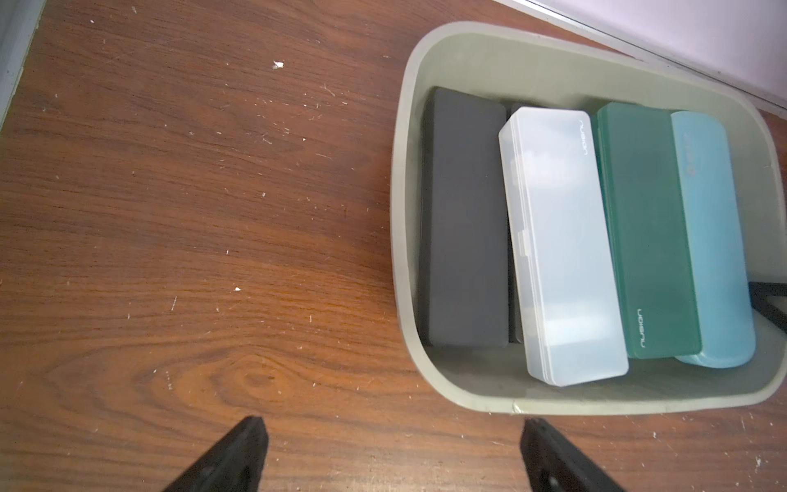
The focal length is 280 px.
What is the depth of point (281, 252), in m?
0.22
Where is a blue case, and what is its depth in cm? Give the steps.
Pixel: (698, 130)
Endpoints: (711, 116), (716, 367)
Apparent span = √((716 − 711)² + (367 − 116)²) = 251 px
Physical span ≈ 22.8 cm
Depth = focal length × physical span ÷ apparent span = 280 × 22.8 ÷ 251 = 25.4 cm
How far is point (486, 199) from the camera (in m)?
0.23
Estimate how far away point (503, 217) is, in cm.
23.3
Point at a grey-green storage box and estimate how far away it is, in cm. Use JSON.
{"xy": [476, 58], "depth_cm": 22.2}
